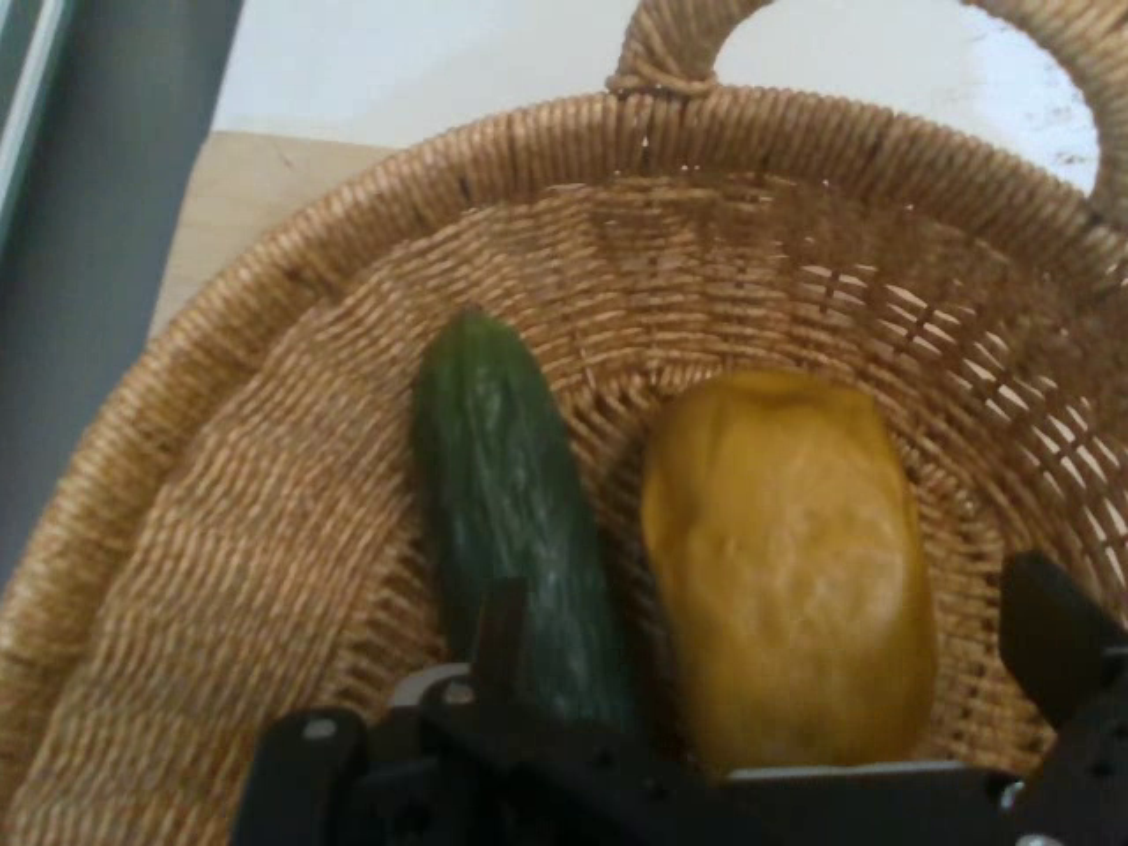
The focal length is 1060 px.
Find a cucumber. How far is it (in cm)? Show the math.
Location: (508, 503)
Edge pixels: (429, 555), (592, 512)
Span in the image = sqrt((592 - 429)**2 + (555 - 512)**2) = 169 px
Actual span ~ 3.8 cm
Distance = focal length * actual span / span in the image = 1060 * 3.8 / 169 = 23.8 cm
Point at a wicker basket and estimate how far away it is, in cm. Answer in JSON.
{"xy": [231, 527], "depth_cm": 25.1}
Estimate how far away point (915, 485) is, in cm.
25.7
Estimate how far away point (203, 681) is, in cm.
25.2
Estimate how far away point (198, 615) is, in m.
0.251
